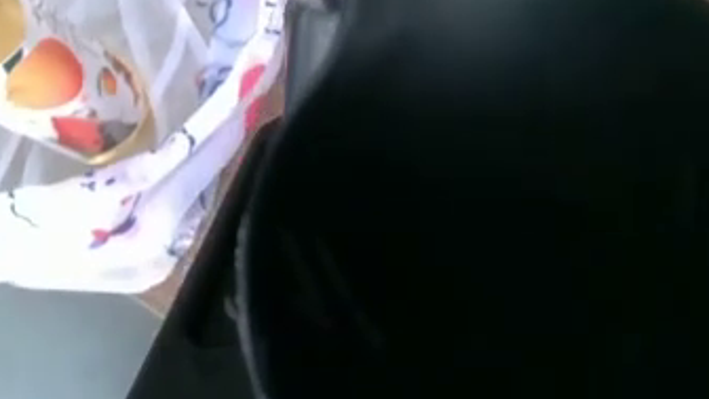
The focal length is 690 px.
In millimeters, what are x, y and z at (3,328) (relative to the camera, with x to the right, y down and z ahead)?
(-641, 233, 1260)

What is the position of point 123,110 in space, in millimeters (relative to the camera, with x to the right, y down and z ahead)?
(-137, -54, 407)

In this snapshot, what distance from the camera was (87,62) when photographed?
0.374 metres

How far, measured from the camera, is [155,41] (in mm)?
441

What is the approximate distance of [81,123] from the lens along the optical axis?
38.6 cm

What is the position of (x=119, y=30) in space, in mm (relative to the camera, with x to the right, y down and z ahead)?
(-156, -113, 451)

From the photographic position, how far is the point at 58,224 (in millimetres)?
350

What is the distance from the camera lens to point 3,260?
1.237ft

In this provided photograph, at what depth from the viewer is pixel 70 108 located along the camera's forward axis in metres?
0.372

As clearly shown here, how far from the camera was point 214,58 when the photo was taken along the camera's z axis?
429 millimetres

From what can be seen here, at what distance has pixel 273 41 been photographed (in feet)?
1.170

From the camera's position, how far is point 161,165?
351mm
